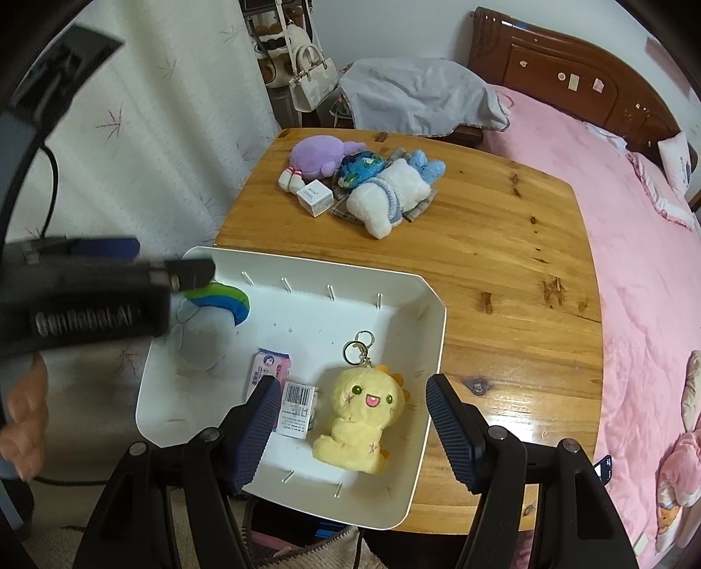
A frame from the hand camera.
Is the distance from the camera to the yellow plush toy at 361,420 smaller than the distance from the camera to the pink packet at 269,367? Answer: Yes
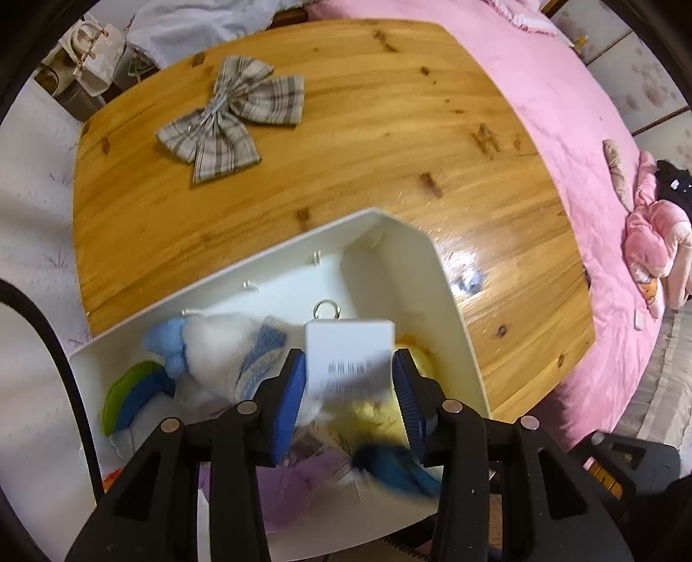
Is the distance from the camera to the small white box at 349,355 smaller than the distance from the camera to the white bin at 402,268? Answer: Yes
